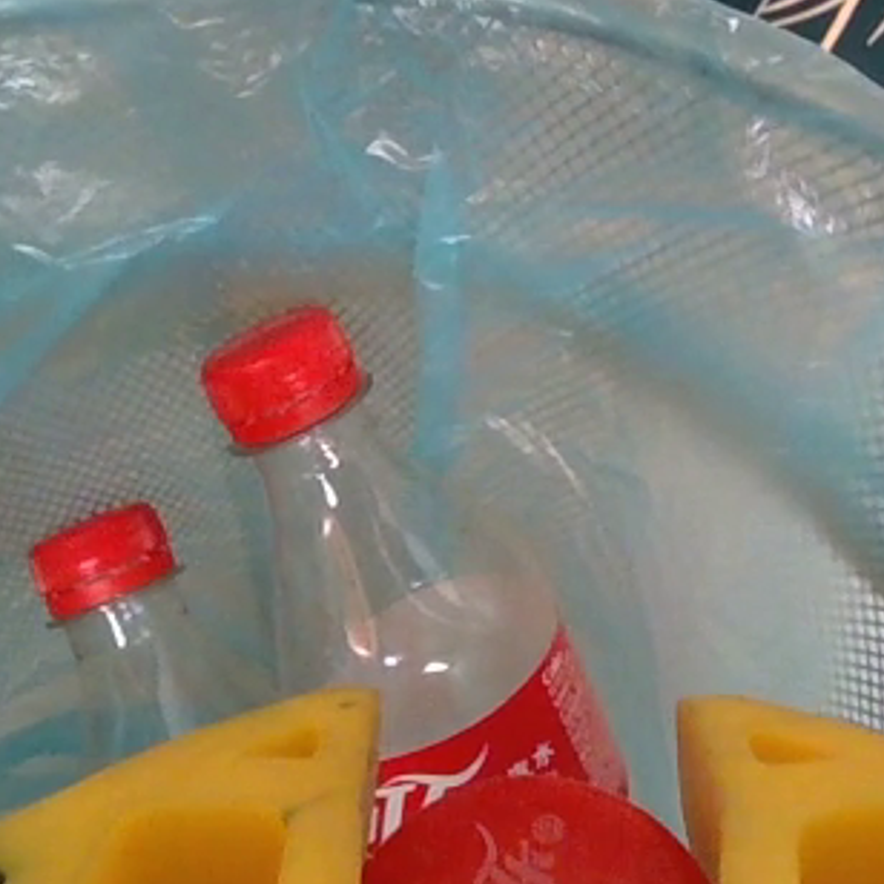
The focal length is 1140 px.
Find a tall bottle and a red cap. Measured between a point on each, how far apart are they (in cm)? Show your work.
Tall bottle: pixel (414, 607), depth ≈ 21.7 cm
Red cap: pixel (285, 371), depth ≈ 20.5 cm
Difference across the image ≈ 5.1 cm
Depth difference = 21.7 - 20.5 = 1.2 cm
Total distance = sqrt(difference across the image^2 + depth difference^2) = sqrt(5.1^2 + 1.2^2) = 5.2 cm
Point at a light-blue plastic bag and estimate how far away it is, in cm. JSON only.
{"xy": [859, 429], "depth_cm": 18.8}
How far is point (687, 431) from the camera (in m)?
0.22
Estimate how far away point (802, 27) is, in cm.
38.6
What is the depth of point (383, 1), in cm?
18.9
